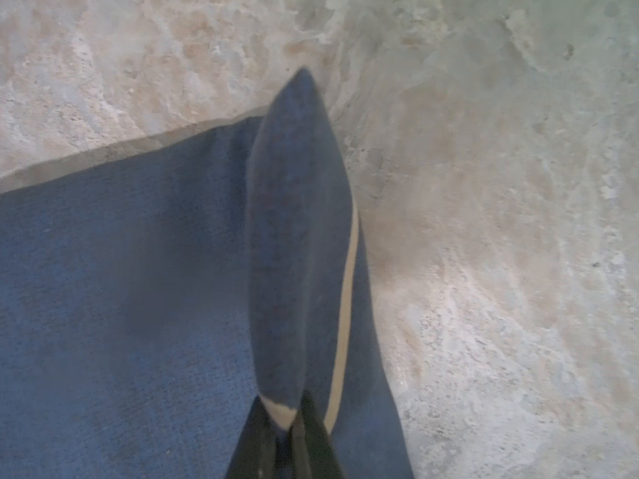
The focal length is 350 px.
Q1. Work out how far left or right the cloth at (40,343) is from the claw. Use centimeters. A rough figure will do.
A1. left 10 cm

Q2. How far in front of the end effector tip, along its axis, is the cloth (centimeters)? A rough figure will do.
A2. about 5 cm

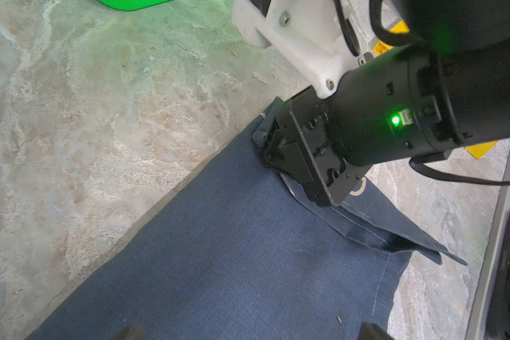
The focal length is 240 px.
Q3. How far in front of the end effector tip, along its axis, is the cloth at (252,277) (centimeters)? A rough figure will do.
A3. about 9 cm

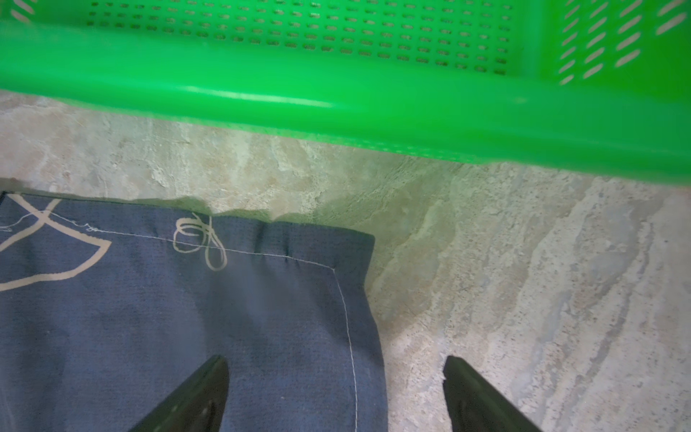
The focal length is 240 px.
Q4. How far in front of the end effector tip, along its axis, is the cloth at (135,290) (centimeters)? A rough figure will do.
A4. about 5 cm

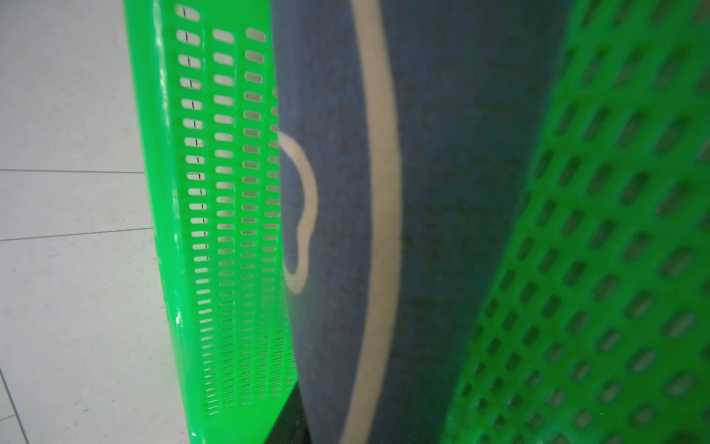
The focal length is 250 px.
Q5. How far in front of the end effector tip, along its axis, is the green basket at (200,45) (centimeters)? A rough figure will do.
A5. about 6 cm

